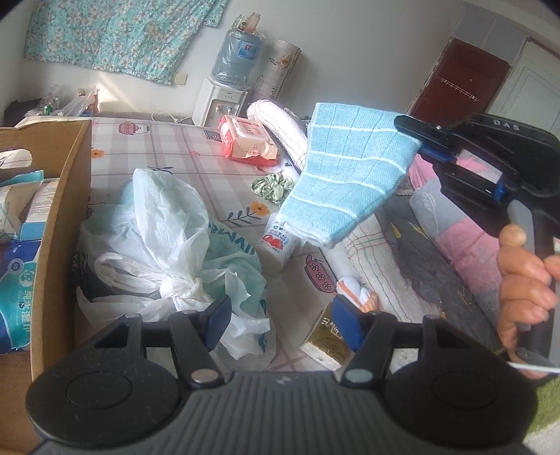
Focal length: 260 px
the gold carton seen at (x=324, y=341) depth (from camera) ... 11.2 in.
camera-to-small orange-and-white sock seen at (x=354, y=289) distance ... 14.2 in.
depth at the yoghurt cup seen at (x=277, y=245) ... 13.2 in.
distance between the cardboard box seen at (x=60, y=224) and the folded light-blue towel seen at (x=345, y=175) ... 9.8 in.
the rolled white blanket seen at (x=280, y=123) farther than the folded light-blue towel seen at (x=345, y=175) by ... 15.1 in.
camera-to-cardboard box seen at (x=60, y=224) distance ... 6.2 in.
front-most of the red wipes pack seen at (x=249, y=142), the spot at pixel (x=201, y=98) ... The red wipes pack seen at (x=249, y=142).
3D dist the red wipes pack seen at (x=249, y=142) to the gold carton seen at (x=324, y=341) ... 16.5 in.
